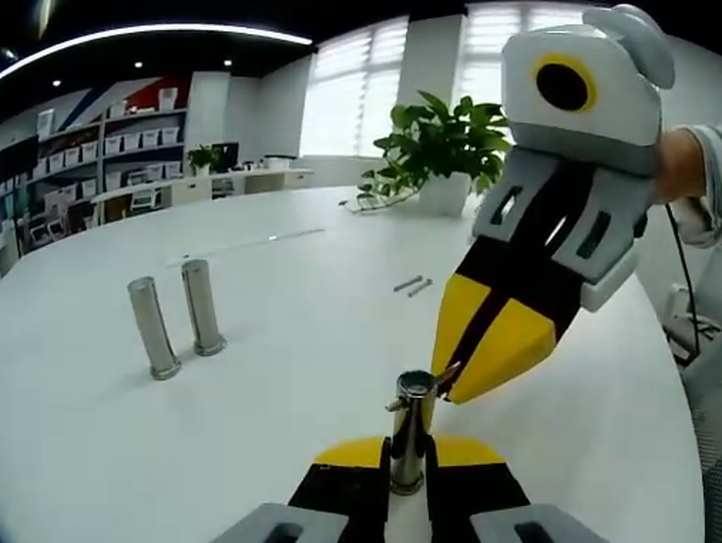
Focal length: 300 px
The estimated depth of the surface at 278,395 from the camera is 6.5 inches.
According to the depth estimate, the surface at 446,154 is 28.4 inches from the camera.
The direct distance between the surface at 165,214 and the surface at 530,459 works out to 35.9 inches.
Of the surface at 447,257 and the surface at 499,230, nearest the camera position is the surface at 499,230.
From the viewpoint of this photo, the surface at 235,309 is 10.1 inches away.
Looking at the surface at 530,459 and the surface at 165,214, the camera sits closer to the surface at 530,459.
